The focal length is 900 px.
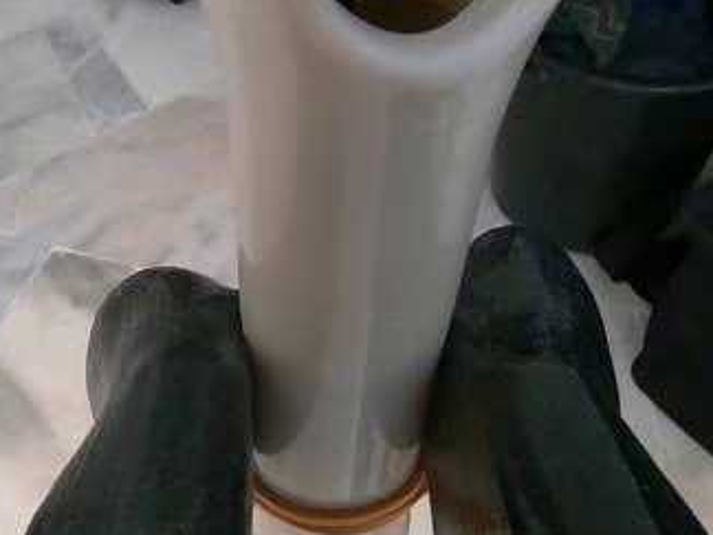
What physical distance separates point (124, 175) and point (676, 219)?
0.668 m

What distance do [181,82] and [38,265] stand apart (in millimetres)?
356

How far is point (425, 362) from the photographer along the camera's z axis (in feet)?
0.284

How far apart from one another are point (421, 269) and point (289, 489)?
0.036 meters

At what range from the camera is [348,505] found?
0.333 ft

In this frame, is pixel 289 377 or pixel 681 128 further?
pixel 681 128

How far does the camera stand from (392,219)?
72 millimetres

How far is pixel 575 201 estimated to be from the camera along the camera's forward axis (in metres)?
0.984

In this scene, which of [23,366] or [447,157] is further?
[23,366]

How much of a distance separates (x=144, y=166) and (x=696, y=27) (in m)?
0.660

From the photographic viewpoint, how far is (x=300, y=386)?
86 mm

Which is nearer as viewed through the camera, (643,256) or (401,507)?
(401,507)

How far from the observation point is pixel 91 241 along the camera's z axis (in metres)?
1.074

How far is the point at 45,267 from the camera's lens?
1.050 m

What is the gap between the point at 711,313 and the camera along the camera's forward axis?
32.99 inches

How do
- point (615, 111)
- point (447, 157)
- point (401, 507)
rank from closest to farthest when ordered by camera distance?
1. point (447, 157)
2. point (401, 507)
3. point (615, 111)

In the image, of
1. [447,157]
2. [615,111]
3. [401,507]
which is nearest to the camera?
[447,157]

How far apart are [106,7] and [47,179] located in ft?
1.212

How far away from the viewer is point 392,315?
80mm

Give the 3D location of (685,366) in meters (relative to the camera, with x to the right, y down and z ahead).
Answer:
(0.311, 0.094, 0.887)

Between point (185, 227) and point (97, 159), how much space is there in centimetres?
18.2

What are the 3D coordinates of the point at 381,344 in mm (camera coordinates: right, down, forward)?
(2, 7, 82)

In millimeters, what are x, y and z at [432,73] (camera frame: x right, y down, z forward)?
(5, -14, 64)
